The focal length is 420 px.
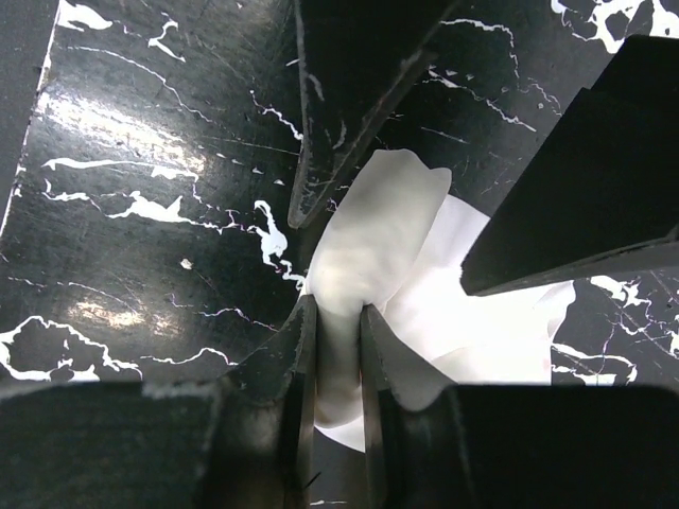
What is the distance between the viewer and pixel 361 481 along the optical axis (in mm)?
183

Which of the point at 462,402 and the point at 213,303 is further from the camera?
the point at 213,303

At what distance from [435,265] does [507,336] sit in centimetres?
4.6

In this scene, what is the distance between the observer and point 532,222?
108 mm

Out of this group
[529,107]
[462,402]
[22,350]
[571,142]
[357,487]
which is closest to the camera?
[462,402]

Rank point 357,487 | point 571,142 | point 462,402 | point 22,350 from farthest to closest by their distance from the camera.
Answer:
point 357,487
point 22,350
point 571,142
point 462,402

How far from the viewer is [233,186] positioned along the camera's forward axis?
13.8cm

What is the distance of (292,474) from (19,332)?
11.0cm

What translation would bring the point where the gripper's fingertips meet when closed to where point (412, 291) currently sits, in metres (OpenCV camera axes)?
(0.027, -0.007, 0.007)

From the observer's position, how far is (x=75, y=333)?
137 millimetres

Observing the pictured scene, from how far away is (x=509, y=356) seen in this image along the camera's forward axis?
0.555 feet

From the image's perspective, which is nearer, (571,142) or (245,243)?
(571,142)

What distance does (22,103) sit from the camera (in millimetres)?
118

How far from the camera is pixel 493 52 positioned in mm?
147

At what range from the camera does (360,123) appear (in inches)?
2.59

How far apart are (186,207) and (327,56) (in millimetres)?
96

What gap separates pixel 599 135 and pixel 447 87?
64 mm

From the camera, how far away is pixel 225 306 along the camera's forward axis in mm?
148

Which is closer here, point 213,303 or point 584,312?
point 213,303

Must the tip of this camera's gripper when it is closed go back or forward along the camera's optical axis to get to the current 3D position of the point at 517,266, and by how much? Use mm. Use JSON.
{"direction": "back", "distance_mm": 41}

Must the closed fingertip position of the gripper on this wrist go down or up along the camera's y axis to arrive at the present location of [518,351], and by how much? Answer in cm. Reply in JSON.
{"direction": "down", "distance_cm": 1.9}

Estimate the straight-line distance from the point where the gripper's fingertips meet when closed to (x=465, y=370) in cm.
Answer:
5.9

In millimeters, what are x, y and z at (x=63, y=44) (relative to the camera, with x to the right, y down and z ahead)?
(-79, -61, 116)

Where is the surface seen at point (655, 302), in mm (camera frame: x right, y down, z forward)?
(150, 21, 198)

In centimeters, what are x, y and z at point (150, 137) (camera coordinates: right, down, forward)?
(-6.0, -3.8, 12.8)

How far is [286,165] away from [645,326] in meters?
0.189
